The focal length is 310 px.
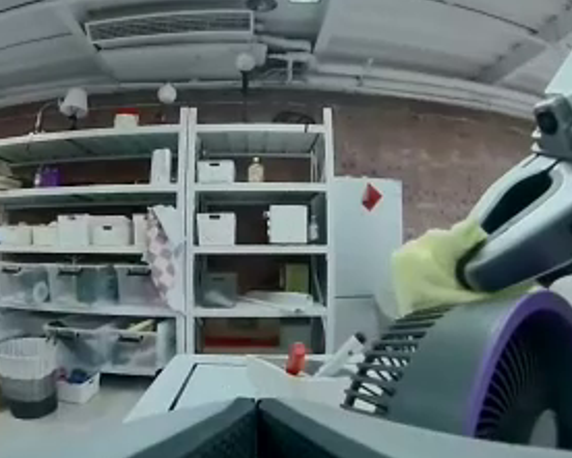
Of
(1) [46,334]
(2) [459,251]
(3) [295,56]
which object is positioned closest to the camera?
(2) [459,251]

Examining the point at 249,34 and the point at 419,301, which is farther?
the point at 249,34

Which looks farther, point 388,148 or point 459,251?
point 388,148

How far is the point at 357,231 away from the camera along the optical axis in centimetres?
223.5

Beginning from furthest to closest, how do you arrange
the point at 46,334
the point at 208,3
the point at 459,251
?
the point at 208,3
the point at 46,334
the point at 459,251

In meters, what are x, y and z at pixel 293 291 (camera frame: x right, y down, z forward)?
(0.058, 0.465, 2.320)

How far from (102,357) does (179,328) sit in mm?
610

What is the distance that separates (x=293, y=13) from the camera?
7.581ft

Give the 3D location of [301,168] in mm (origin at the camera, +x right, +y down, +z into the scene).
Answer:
(143, -545, 2821)

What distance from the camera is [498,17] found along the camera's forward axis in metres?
2.181

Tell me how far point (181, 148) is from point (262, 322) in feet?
4.992

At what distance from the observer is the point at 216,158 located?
106.19 inches

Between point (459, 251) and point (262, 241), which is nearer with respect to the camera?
point (459, 251)

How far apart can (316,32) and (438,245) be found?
9.659 ft

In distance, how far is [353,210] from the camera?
2.240m

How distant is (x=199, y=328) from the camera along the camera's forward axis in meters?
2.377

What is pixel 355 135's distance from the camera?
297.9cm

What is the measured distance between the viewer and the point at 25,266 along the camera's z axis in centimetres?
177.3

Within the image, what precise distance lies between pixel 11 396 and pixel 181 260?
1.361 meters

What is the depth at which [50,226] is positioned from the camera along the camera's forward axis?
6.284ft

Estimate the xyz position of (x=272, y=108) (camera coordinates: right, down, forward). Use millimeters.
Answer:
(-116, -1143, 2884)

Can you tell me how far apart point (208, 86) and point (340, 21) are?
1.306 m

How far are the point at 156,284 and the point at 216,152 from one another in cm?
131.2
